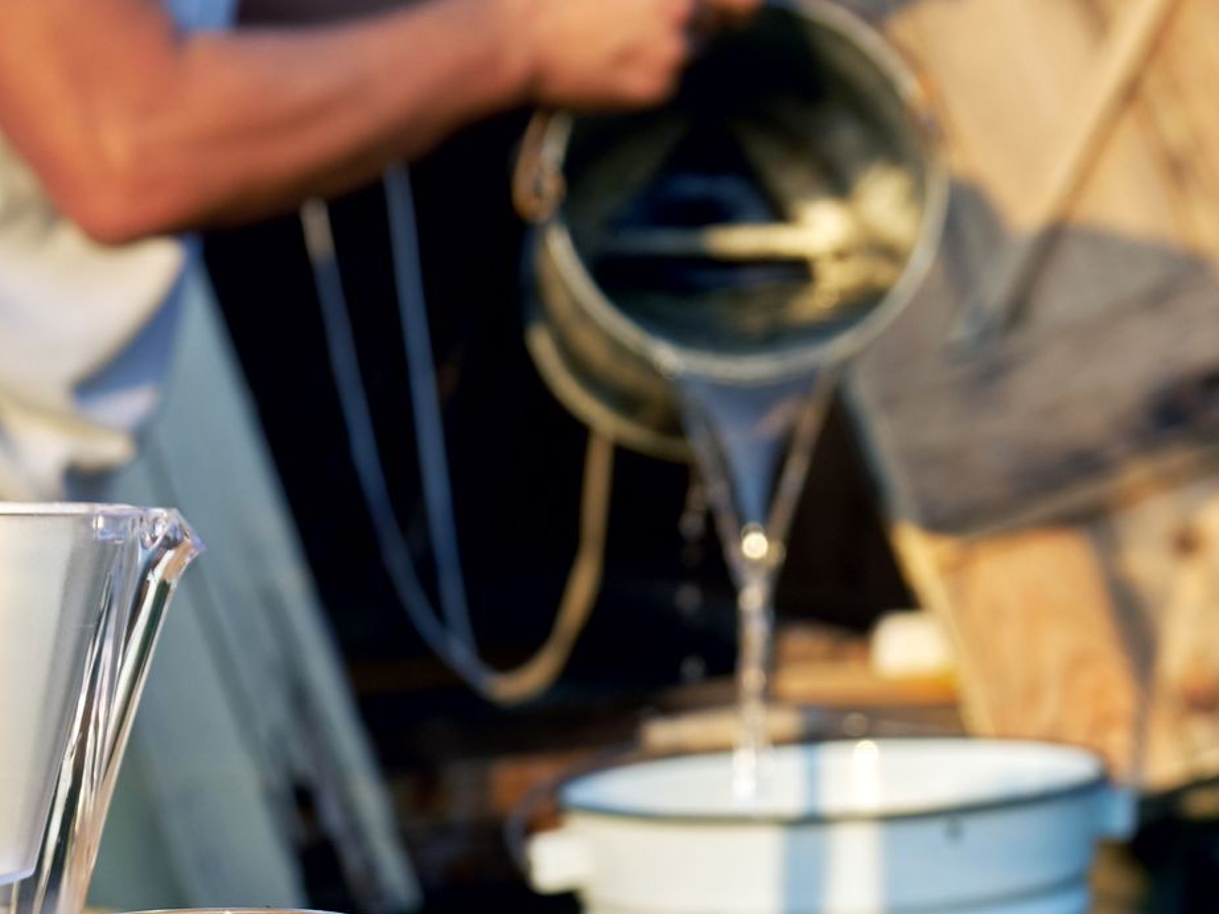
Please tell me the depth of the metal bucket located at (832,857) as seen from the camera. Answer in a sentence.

The scene depth at the metal bucket located at (832,857) is 6.4 ft.

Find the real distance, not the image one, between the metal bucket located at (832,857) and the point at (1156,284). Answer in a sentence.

The vector from the metal bucket located at (832,857) to the point at (1156,284) has a length of 3.6 ft.

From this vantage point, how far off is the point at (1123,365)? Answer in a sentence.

From the lens, the point at (1123,365) is about 9.4 ft away.

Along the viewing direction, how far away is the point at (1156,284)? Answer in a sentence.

The point at (1156,284) sits 9.5 ft from the camera.

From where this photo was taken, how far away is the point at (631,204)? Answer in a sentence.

The distance between the camera and the point at (631,204) comes out to 9.2 ft.

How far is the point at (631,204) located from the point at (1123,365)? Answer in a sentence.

The point at (631,204) and the point at (1123,365) sit about 1.3 ft from each other.

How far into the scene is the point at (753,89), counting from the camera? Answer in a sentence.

The depth of the point at (753,89) is 8.9 ft.

